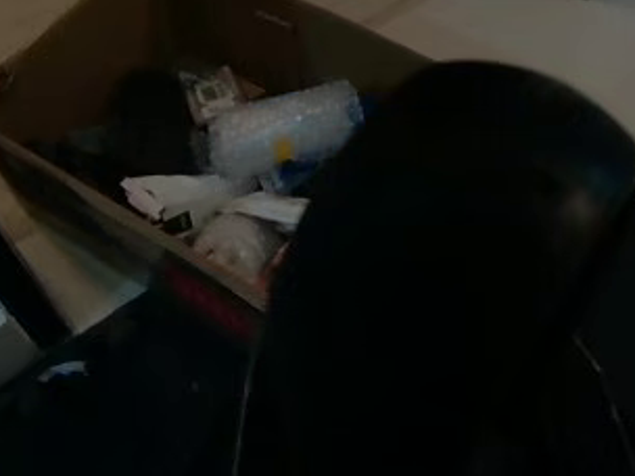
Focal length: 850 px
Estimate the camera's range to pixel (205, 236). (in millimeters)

~806mm

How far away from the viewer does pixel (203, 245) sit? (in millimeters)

~802mm

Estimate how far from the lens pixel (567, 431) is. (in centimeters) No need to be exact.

~7cm

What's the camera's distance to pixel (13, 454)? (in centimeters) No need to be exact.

~78cm

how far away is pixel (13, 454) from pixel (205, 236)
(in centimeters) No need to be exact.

~26cm

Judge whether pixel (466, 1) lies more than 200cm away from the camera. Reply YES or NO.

NO

